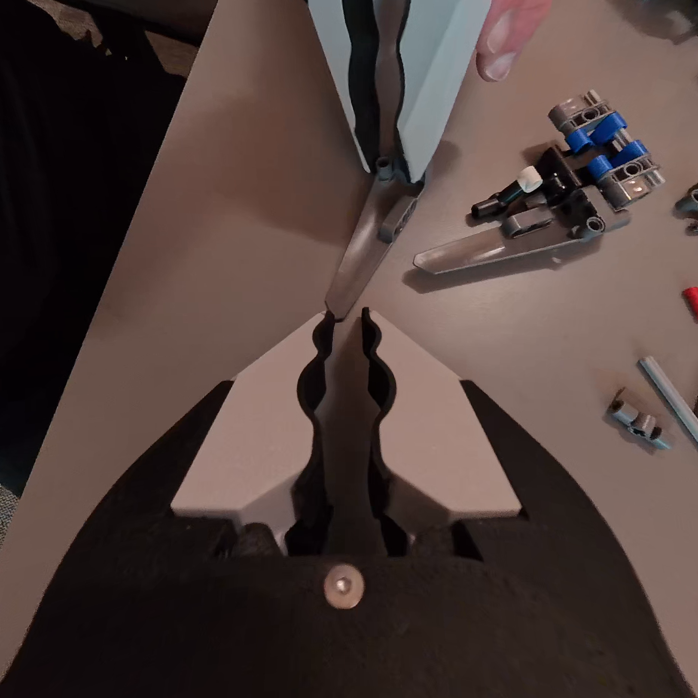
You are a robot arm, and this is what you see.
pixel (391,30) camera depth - 0.19 metres
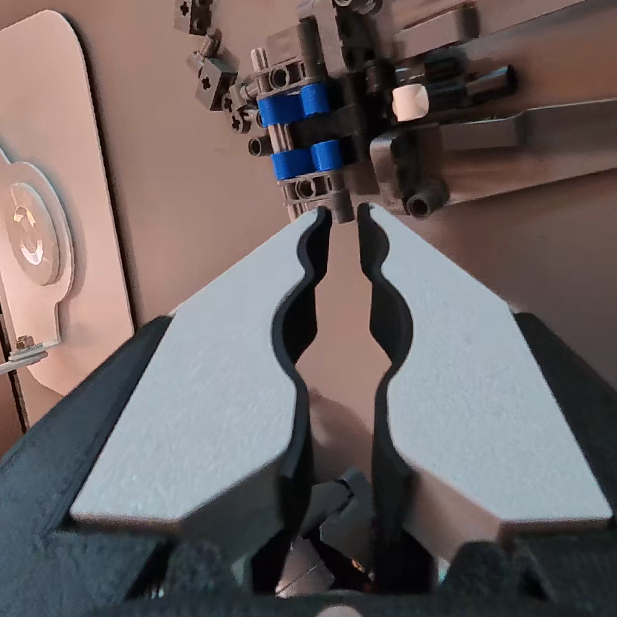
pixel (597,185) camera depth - 0.12 metres
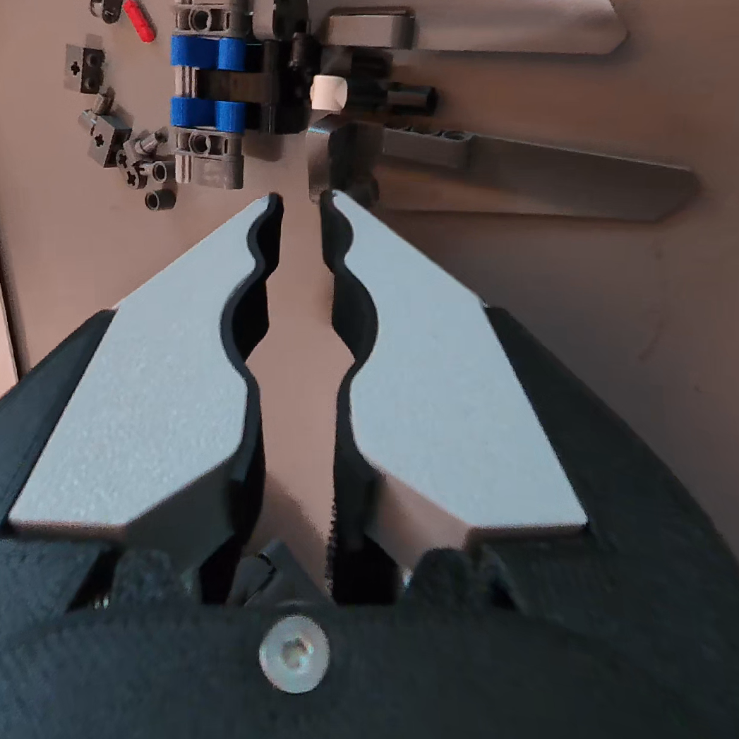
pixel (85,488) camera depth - 0.07 metres
